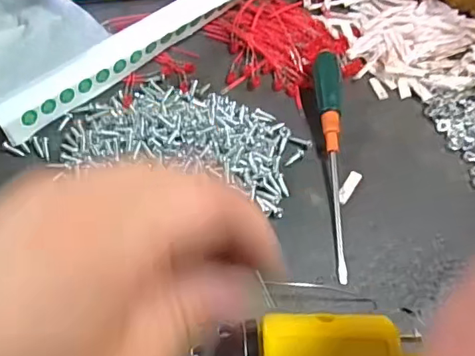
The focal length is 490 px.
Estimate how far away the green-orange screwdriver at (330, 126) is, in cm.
28.2
